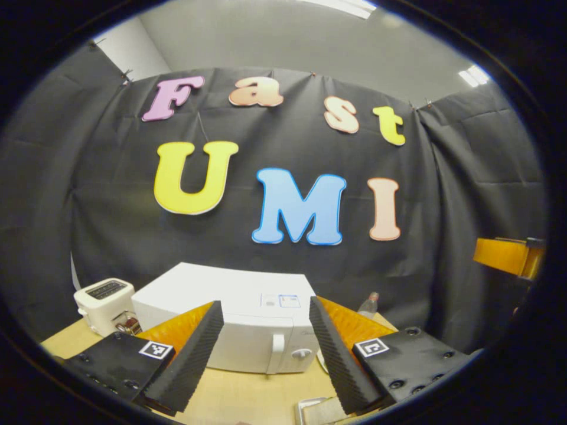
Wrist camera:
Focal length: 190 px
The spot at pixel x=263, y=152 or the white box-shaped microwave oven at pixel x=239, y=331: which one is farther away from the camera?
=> spot at pixel x=263, y=152
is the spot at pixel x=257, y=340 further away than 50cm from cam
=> No
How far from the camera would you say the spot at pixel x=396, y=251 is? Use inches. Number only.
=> 30.1
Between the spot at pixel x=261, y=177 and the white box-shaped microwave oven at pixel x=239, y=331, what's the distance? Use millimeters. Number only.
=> 583
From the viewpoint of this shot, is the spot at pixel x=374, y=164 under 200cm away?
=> Yes
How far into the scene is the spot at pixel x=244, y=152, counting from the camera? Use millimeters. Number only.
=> 698
